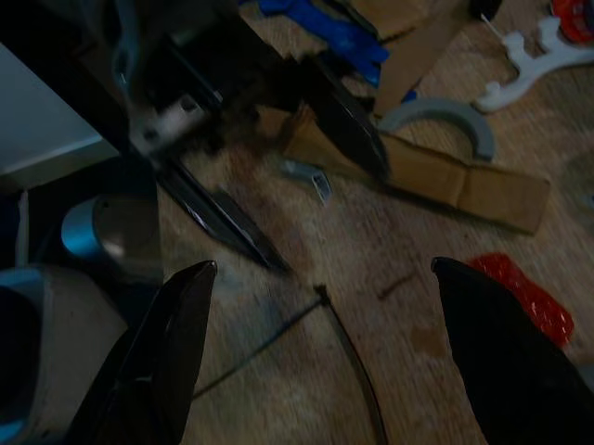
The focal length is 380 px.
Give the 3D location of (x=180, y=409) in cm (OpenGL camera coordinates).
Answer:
(-2.4, -4.0, -7.9)

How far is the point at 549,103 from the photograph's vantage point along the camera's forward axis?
0.222m

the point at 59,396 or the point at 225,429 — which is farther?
the point at 59,396

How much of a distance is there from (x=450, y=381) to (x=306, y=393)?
6.6 centimetres

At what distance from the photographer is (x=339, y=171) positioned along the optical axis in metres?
0.223

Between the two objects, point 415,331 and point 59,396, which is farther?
point 59,396

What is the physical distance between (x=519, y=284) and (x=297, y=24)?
23.4cm

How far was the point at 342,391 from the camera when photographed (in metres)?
0.177

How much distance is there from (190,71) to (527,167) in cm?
18.2

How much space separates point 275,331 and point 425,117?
154 millimetres

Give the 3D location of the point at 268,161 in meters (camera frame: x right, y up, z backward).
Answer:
(-0.017, 0.035, -0.239)

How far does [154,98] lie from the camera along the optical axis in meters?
0.166

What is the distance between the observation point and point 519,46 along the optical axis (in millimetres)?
233

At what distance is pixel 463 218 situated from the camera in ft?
0.665

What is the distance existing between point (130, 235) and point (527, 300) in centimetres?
34.4

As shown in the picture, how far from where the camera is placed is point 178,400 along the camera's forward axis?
0.078 meters

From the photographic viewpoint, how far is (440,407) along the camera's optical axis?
168 millimetres

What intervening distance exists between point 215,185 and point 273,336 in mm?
100

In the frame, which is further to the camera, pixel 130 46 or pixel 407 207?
pixel 407 207

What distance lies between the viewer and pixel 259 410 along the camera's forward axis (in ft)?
0.592

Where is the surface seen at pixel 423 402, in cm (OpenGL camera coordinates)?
(5.7, -8.3, -17.0)
